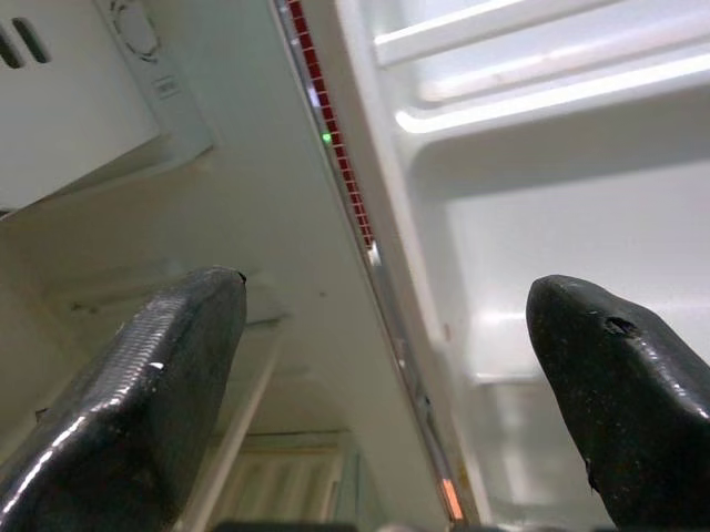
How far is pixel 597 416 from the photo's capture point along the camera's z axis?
0.07m

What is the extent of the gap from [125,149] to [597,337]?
0.30 meters

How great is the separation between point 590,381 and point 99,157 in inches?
11.24

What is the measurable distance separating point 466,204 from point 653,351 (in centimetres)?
29.0

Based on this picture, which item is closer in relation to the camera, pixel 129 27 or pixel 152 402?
pixel 152 402

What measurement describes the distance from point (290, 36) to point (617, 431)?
0.31 meters

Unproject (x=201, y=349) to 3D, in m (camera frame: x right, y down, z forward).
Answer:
(-0.025, 0.013, 0.072)

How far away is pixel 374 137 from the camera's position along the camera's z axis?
23.1 cm

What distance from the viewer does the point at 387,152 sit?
236mm

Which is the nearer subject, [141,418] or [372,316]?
[141,418]

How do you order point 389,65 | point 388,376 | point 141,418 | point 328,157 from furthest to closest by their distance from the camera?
point 388,376 > point 328,157 > point 389,65 > point 141,418

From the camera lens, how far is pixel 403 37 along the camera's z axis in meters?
0.22

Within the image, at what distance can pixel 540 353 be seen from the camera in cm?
9.7

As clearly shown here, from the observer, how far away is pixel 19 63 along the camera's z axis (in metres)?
0.23

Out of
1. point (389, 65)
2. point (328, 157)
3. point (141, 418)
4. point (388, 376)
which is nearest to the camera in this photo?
point (141, 418)

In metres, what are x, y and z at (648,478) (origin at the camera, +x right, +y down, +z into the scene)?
(0.041, 0.030, 0.063)

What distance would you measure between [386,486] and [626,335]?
57.6 cm

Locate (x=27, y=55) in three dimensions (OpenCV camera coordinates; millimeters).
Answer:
(-170, -109, 229)

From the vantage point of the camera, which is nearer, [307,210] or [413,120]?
[413,120]

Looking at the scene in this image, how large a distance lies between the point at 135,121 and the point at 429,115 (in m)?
0.19

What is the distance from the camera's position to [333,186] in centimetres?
36.7

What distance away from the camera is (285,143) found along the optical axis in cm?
35.3

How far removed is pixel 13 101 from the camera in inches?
8.60
